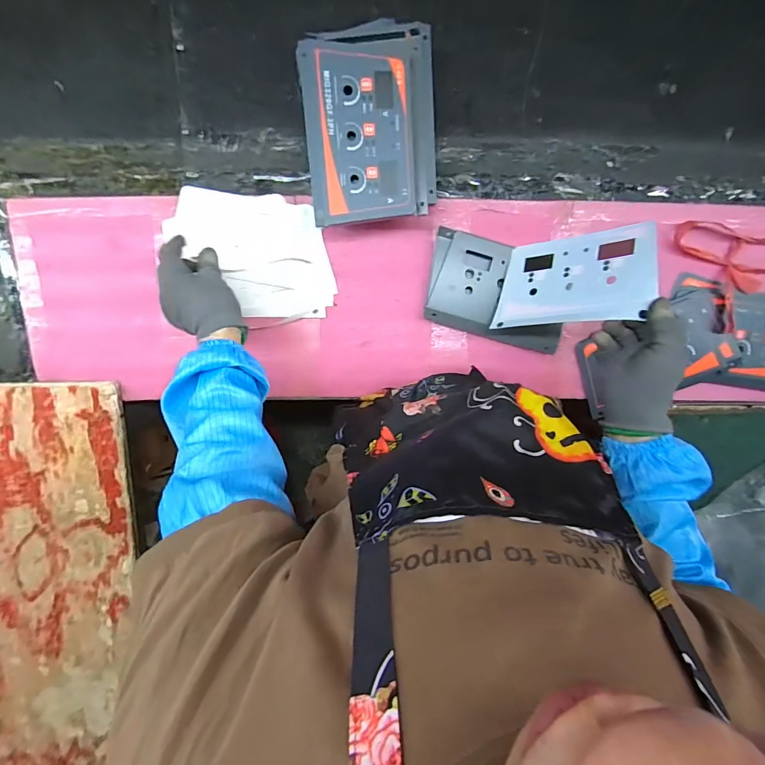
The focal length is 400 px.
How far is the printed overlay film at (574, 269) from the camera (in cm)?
49.5
